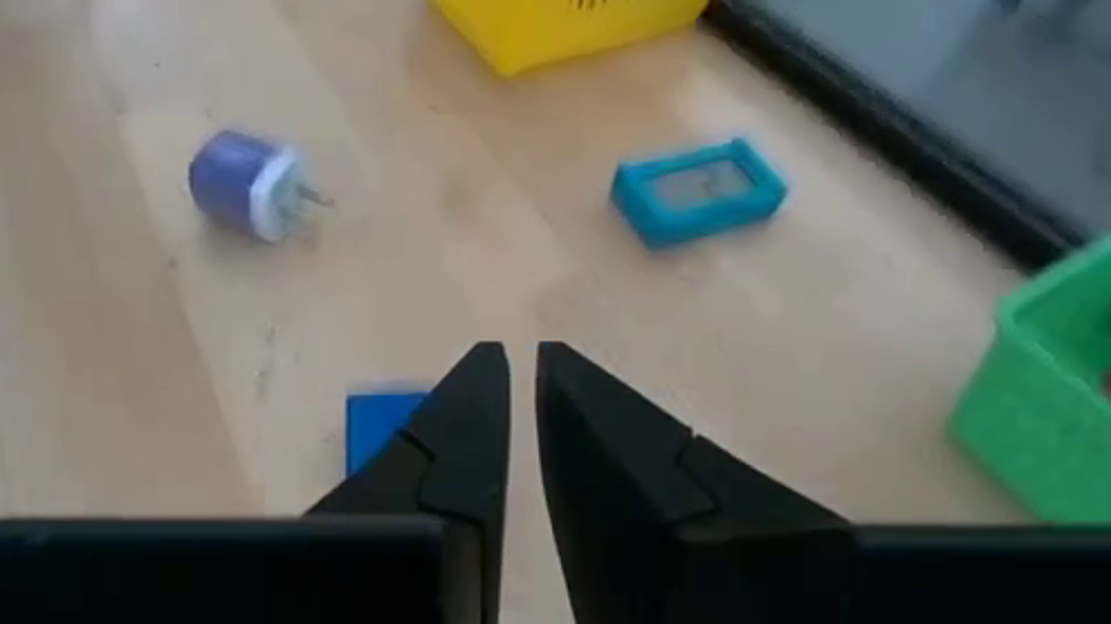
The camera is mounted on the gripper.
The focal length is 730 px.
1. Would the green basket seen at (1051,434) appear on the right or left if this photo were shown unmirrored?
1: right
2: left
1
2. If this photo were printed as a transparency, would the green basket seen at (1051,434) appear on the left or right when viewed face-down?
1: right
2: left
2
